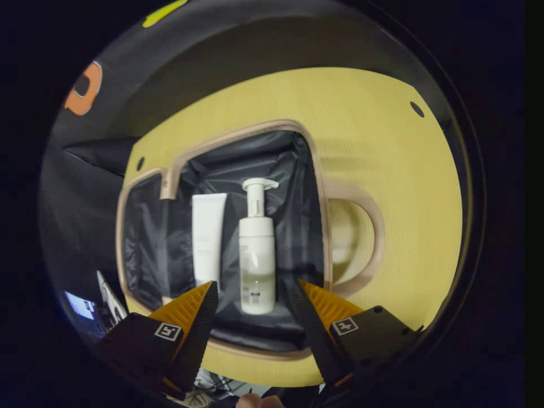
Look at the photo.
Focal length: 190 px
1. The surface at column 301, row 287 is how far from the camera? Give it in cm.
about 12.5cm
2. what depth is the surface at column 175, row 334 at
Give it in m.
about 0.055m
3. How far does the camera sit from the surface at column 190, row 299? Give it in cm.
about 9.7cm
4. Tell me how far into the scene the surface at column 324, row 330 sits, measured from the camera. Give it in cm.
about 7.0cm
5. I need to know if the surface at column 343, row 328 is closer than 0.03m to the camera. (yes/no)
no
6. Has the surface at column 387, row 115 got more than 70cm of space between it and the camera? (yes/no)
no
